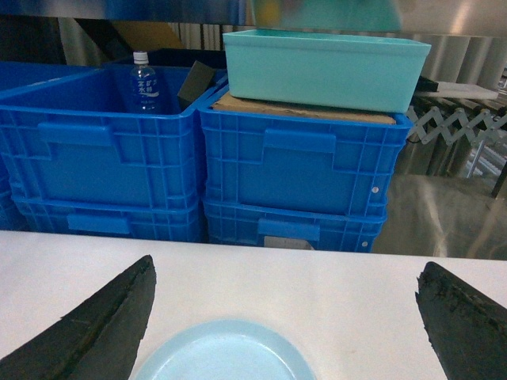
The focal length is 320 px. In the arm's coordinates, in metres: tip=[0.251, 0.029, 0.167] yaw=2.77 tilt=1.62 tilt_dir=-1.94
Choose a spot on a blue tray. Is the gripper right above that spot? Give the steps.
Blue tray: at (223, 351)
Where the gripper would land: below the picture
Offset right in the picture ≈ -0.042 m
Offset up in the picture ≈ 0.154 m
Picture right, in the arm's axes = (cos(yaw), sin(yaw)) = (cos(2.77), sin(2.77)) = (-0.932, 0.363)
Picture up, in the arm's axes = (-sin(yaw), cos(yaw)) = (-0.363, -0.932)
Move = offset right * picture right + offset up * picture up = -0.042 * (-0.932, 0.363) + 0.154 * (-0.363, -0.932) = (-0.017, -0.159) m
Goal = tip + move = (0.251, 0.029) + (-0.017, -0.159) = (0.234, -0.130) m
Length of the move = sqrt((-0.017)^2 + (-0.159)^2) = 0.160 m
Lined up (within 0.02 m)? 0.160 >= 0.02, so no
